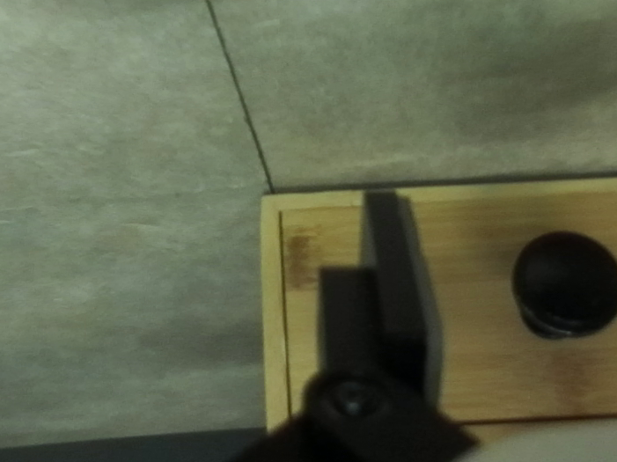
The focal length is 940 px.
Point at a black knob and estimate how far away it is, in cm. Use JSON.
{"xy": [568, 276], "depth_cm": 25.9}
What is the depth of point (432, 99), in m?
0.262
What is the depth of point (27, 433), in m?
0.560
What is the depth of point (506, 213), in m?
0.294
